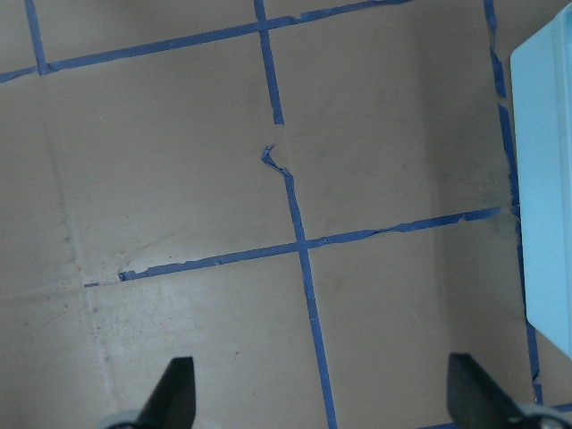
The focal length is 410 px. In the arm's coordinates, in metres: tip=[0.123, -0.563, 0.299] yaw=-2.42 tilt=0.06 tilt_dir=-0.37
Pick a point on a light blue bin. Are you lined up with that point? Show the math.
Light blue bin: at (541, 63)
Going straight down, the gripper lands at: (307, 256)
Error right in the image: about 0.221 m
Error up in the image: about 0.189 m
Image right, in the arm's axes = (cos(yaw), sin(yaw)) = (cos(-2.42), sin(-2.42)) = (-0.751, -0.661)
Image up, in the arm's axes = (-sin(yaw), cos(yaw)) = (0.661, -0.751)
Move = error right * image right + error up * image up = 0.221 * (-0.751, -0.661) + 0.189 * (0.661, -0.751) = (-0.041, -0.288) m
New position = tip + move = (0.123, -0.563) + (-0.041, -0.288) = (0.082, -0.851) m
Distance to move = sqrt((-0.041)^2 + (-0.288)^2) = 0.291 m
Lined up (within 0.02 m)? 0.291 >= 0.02, so no
